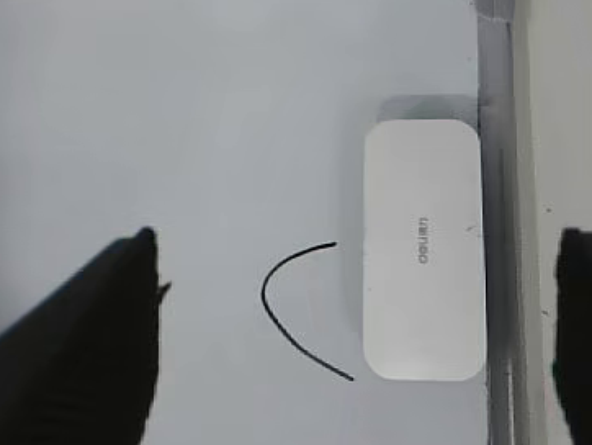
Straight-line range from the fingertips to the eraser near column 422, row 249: 290mm.
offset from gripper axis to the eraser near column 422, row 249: 39mm to the right, 155mm down.
